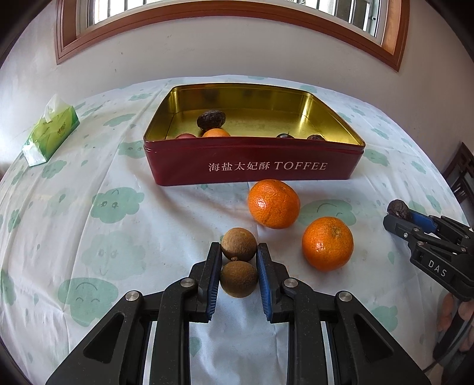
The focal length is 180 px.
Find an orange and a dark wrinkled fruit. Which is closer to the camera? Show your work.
Orange: pixel (274, 203), depth ≈ 12.8 cm
Dark wrinkled fruit: pixel (213, 118), depth ≈ 21.3 cm
Comparison: 12.8 < 21.3
Answer: orange
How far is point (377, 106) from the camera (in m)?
0.61
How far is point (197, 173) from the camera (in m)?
0.16
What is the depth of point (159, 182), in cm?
16.8
